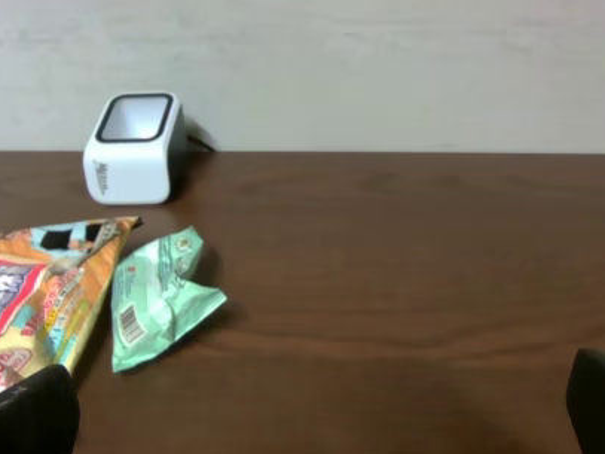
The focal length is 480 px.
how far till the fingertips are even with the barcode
18.4 cm
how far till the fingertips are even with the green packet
19.1 cm
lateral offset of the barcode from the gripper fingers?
11.9 cm to the left
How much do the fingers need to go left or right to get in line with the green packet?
9.8 cm to the left
